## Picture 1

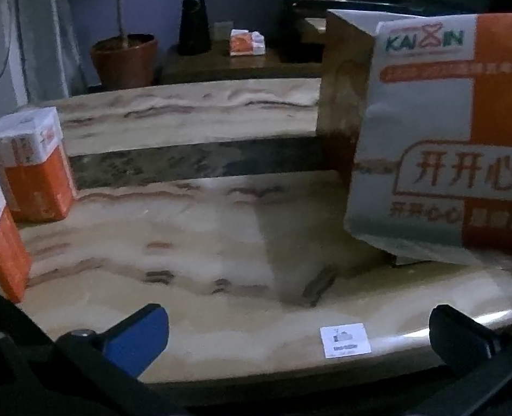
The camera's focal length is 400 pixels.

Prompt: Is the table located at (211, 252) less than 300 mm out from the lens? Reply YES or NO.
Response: NO.

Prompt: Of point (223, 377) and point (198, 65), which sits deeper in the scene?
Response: point (198, 65)

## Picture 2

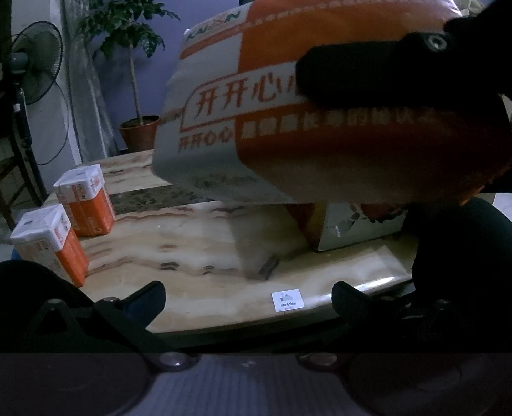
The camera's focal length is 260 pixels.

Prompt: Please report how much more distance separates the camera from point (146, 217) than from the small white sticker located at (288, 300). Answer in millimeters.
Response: 159

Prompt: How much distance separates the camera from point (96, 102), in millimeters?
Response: 1119

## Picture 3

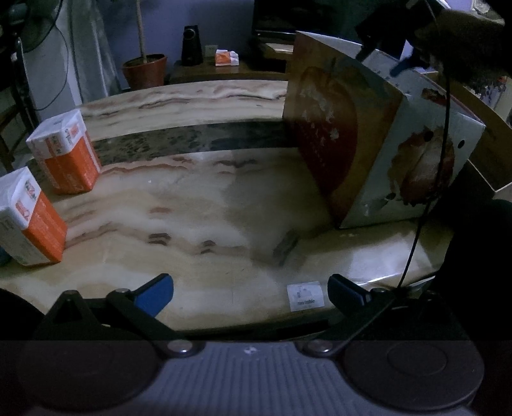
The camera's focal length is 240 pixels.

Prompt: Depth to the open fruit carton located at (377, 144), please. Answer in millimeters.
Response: 214

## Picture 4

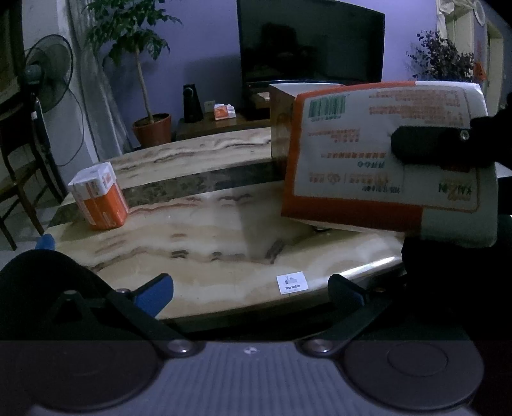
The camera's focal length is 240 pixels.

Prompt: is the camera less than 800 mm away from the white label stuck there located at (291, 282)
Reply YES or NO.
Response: YES.

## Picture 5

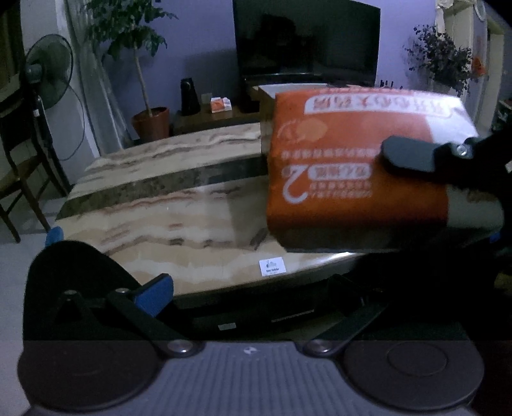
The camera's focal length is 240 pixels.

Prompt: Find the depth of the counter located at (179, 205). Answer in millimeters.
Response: 555

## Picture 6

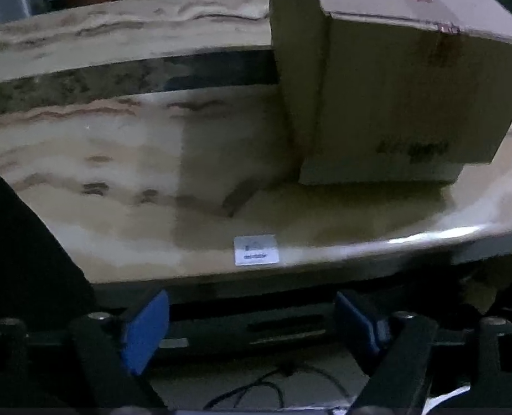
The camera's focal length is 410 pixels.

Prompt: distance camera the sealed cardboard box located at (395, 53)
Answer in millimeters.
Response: 305

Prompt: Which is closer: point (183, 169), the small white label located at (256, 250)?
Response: small white label located at (256, 250)

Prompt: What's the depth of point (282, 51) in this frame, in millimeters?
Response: 514

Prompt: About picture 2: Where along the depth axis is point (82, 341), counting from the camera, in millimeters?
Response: 56

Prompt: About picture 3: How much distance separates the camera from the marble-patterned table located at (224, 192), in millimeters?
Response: 351

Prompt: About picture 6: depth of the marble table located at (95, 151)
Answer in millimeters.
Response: 492

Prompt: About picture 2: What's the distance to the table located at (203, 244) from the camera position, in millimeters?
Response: 439

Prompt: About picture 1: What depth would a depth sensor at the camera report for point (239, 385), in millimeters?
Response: 324

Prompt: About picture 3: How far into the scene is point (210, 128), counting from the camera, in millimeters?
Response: 460

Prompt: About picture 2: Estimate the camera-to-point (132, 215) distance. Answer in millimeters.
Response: 510

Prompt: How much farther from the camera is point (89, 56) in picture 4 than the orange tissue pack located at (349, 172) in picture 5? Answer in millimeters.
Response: 764

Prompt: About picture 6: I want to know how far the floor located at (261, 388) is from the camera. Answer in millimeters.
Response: 693

